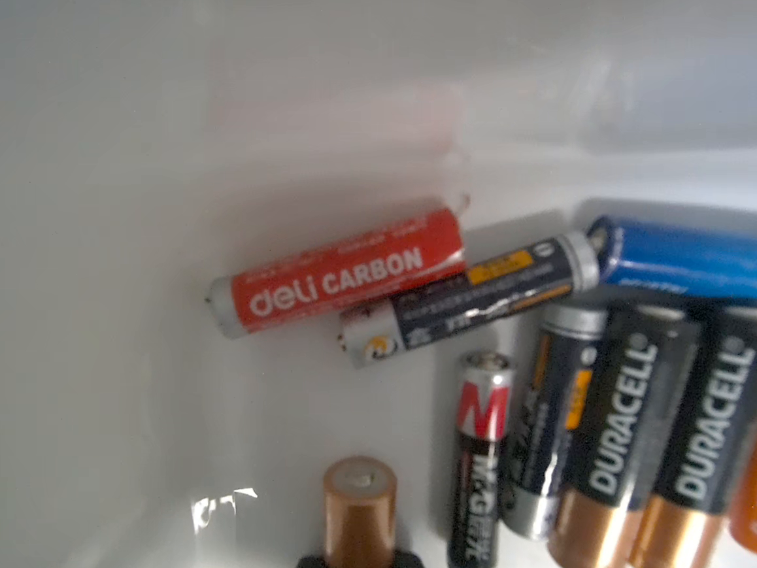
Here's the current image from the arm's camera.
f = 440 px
<question>How much does the red battery at (x=403, y=255) measure along its longest side (centimetres)?</question>
<answer>4.3 cm</answer>
<question>Measure the straight-line distance from the black-and-copper battery at (x=652, y=334) to the red battery at (x=403, y=255). Give it in centimetres.</question>
<answer>4.2 cm</answer>
